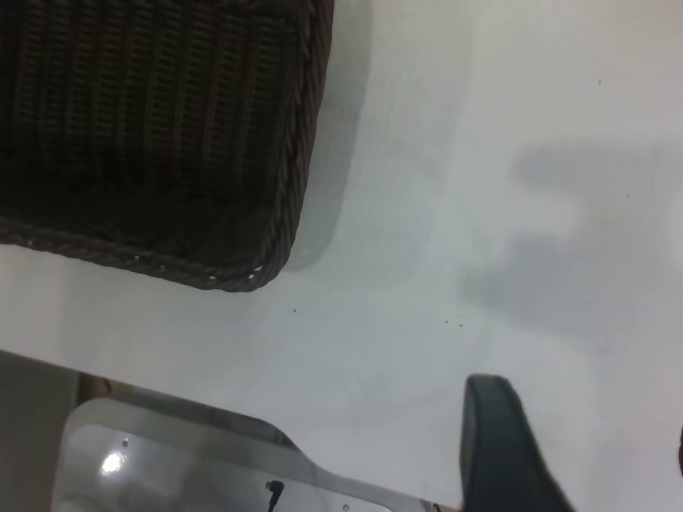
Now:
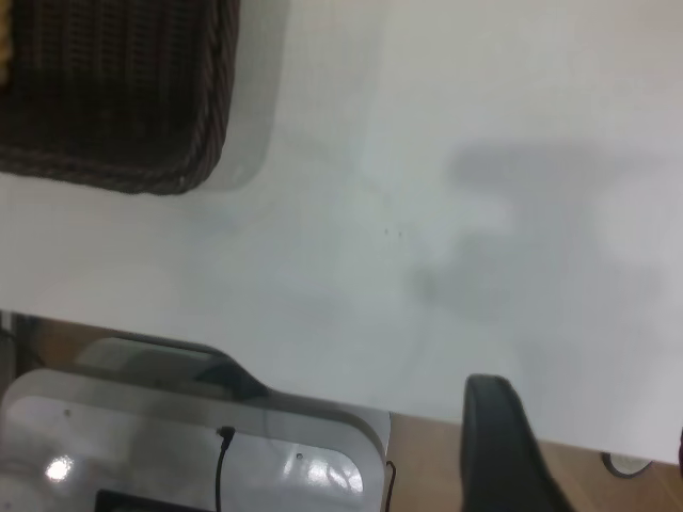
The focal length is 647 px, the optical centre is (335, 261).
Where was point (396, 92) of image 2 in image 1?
[466, 186]
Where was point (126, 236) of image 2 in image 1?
[193, 308]
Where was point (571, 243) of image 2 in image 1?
[643, 350]
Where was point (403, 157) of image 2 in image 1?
[470, 250]
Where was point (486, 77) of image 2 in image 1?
[560, 176]
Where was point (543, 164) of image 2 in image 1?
[617, 268]
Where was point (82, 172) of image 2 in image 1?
[157, 265]
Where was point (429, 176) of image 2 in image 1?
[496, 271]
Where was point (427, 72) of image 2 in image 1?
[499, 167]
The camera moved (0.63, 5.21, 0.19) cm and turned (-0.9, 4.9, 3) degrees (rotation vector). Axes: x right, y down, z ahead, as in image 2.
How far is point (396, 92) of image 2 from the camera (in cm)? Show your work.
In image 1: (466, 186)
Lens distortion: small
Without the rotation = (466, 186) rotated by (0.9, -4.9, -3) degrees = (405, 171)
Shift in y = 171 - 92 = 79 px
Pixels from centre = 171 - 261 = -90 px
Depth = (focal length × move down - pixels from centre × move ahead) / shift = (647 × 5.21 - (-90) × 0.19) / 79 = (3370.87 - (-17.1)) / 79 = 3387.97 / 79 = 42.9 cm
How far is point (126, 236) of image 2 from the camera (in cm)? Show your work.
In image 1: (193, 308)
Lens distortion: small
Without the rotation = (193, 308) rotated by (0.9, -4.9, -3) degrees = (136, 308)
Shift in y = 308 - 236 = 72 px
Pixels from centre = 308 - 261 = 47 px
Depth = (focal length × move down - pixels from centre × move ahead) / shift = (647 × 5.21 - 47 × 0.19) / 72 = (3370.87 - 8.93) / 72 = 3361.94 / 72 = 46.7 cm
